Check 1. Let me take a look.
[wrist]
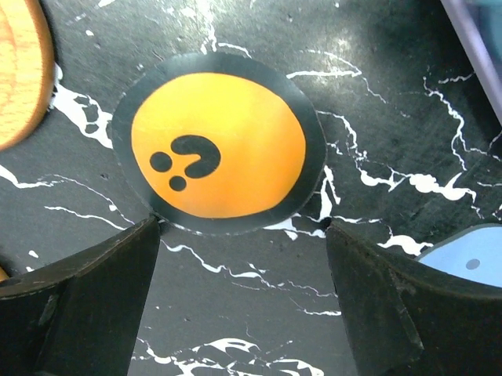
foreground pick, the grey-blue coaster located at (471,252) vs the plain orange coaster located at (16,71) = plain orange coaster
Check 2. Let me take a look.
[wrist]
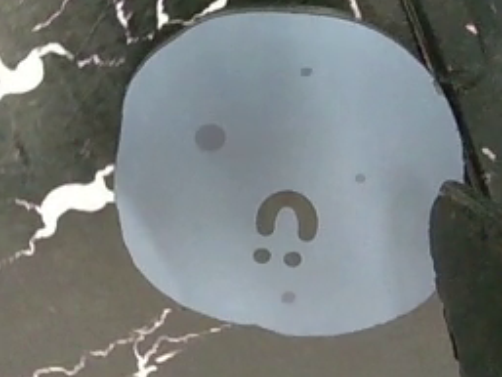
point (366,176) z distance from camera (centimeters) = 18.0
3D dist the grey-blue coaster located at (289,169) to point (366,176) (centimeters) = 1.8
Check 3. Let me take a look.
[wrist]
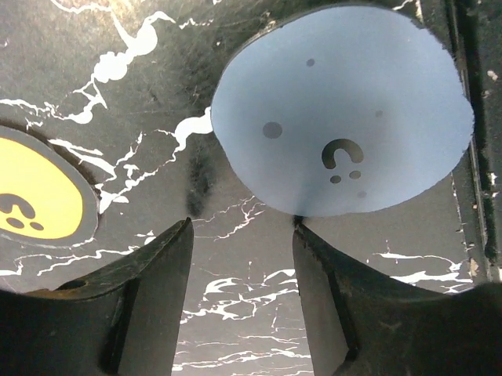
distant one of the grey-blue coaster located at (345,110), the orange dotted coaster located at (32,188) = orange dotted coaster
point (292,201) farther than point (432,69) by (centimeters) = 4.5
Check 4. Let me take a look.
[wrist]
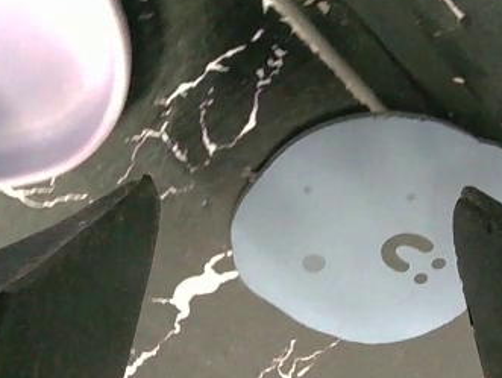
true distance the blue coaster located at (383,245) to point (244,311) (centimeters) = 5.0
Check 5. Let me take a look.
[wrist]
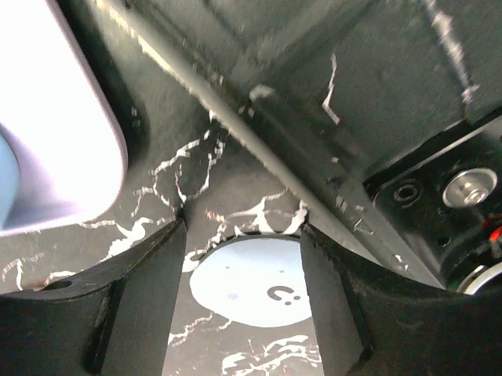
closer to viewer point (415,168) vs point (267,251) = point (415,168)
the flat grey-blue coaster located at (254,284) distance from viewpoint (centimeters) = 17.1
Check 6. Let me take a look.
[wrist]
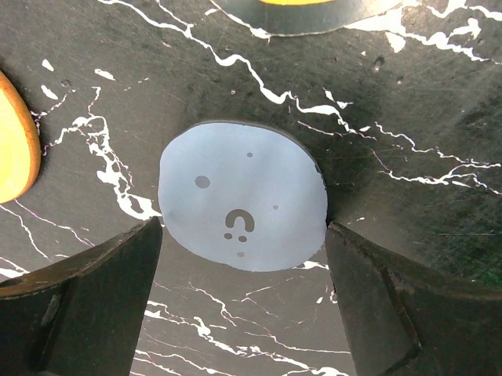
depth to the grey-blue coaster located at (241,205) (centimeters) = 14.4
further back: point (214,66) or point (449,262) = point (449,262)
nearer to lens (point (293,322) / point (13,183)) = point (13,183)
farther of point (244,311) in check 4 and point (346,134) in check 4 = point (244,311) in check 4
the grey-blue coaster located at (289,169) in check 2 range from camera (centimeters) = 17.9
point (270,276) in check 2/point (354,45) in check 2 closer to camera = point (354,45) in check 2
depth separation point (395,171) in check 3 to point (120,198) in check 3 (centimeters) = 3.3
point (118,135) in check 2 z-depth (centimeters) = 17.7
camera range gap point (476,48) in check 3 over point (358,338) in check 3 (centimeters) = 2.7
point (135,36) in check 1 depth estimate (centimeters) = 11.6
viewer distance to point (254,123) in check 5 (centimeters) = 12.1
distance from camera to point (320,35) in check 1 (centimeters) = 11.6
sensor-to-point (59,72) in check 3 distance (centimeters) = 10.6
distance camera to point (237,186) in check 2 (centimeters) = 18.1
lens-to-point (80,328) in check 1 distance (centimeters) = 8.1
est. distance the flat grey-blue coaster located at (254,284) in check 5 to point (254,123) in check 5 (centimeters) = 9.3
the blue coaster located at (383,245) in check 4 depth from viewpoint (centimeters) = 17.5
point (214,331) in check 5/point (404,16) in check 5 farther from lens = point (214,331) in check 5
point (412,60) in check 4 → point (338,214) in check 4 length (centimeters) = 4.8
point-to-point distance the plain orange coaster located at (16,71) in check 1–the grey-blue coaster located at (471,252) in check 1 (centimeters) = 21.9
